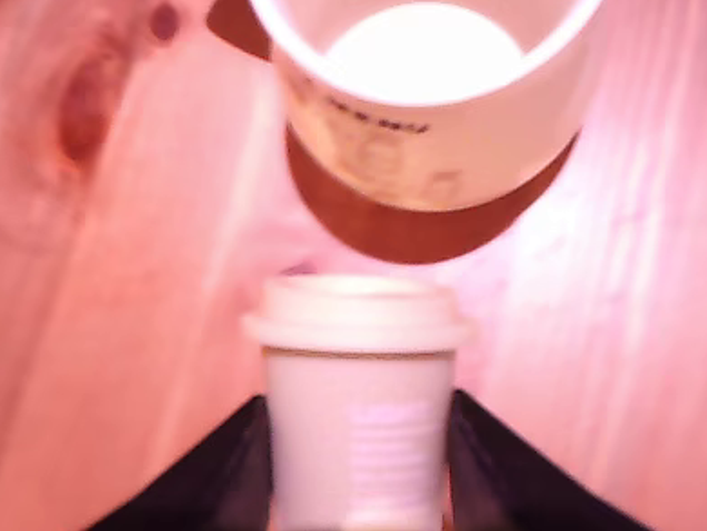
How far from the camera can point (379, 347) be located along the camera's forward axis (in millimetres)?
108

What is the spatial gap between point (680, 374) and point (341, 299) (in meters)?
0.176

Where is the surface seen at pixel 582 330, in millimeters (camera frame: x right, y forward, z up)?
(70, 256, -20)

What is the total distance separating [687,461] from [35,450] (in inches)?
7.79

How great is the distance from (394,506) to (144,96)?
0.674 ft

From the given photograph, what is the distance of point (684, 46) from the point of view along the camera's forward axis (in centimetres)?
27.1

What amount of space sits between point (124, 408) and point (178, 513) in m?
0.177

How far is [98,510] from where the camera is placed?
0.840 feet

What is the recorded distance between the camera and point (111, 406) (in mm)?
262

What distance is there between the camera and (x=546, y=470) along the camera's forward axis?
104 millimetres

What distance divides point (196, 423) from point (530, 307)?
0.110m

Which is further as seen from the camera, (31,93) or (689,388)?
(31,93)

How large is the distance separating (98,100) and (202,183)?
0.049 m

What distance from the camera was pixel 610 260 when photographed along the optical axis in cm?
25.9

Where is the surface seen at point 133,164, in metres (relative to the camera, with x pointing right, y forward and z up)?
(-0.075, 0.276, 0.035)

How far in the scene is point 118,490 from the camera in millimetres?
257

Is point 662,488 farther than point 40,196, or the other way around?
point 40,196

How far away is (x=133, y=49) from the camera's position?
0.930ft

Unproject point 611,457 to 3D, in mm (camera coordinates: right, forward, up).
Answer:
(75, 249, -56)

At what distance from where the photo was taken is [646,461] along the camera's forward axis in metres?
0.248
